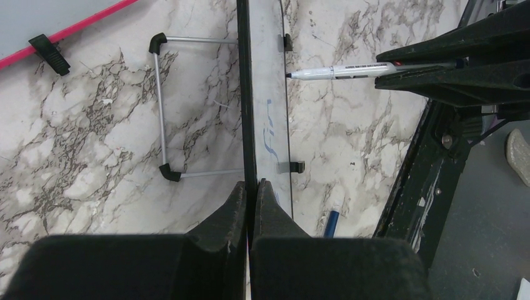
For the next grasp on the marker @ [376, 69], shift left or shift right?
Right

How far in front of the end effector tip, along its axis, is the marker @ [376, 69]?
8.4 centimeters

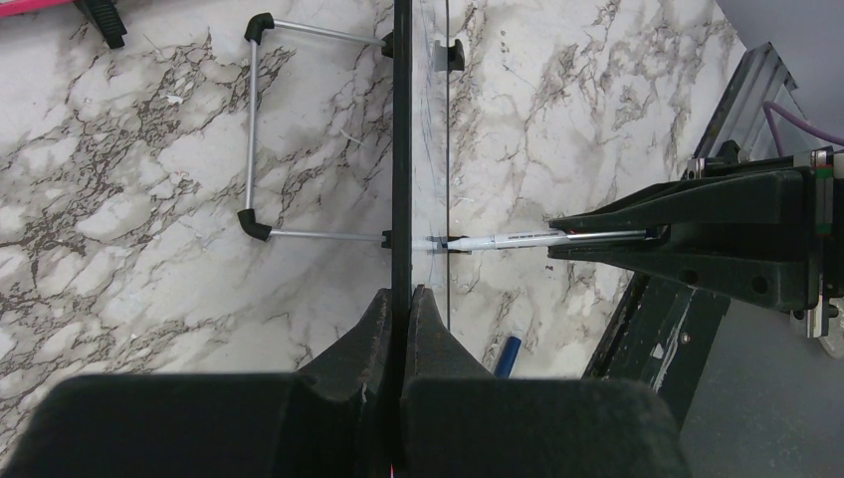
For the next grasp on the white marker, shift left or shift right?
Right

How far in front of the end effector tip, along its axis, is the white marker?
9.0 centimeters

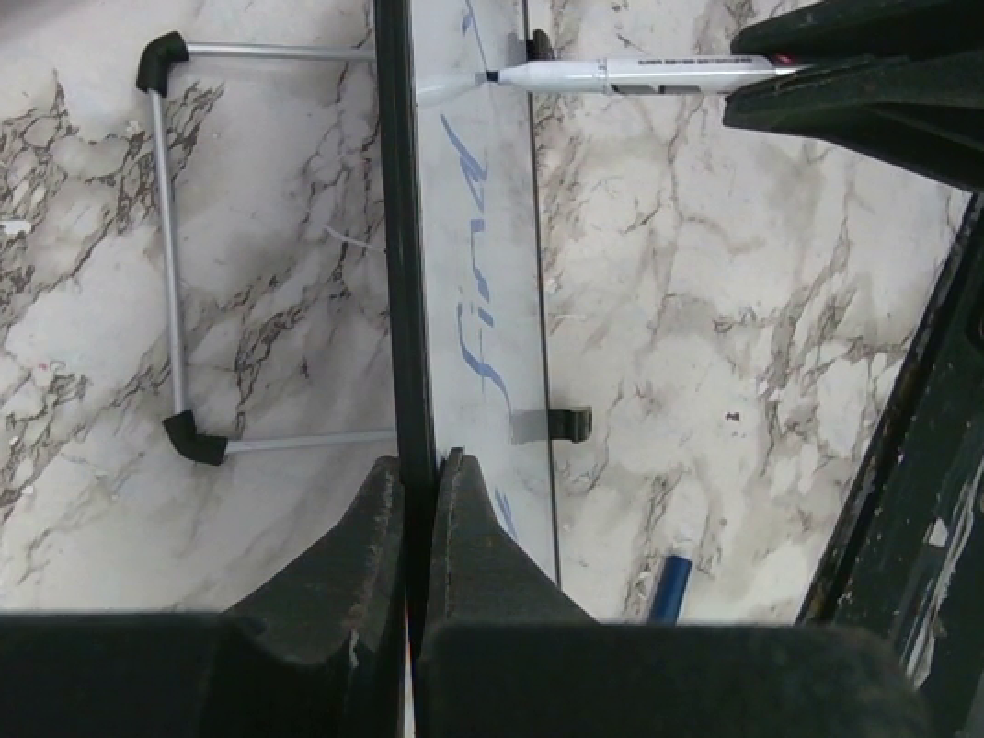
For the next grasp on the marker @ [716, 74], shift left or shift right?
Right

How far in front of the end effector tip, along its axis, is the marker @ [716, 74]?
11.5 centimeters

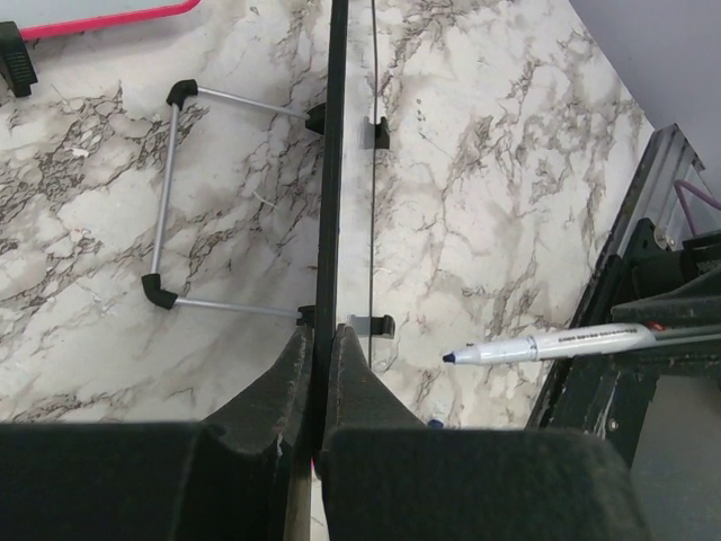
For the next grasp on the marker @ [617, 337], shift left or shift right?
Right

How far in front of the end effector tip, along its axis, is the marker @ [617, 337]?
1.2 centimeters

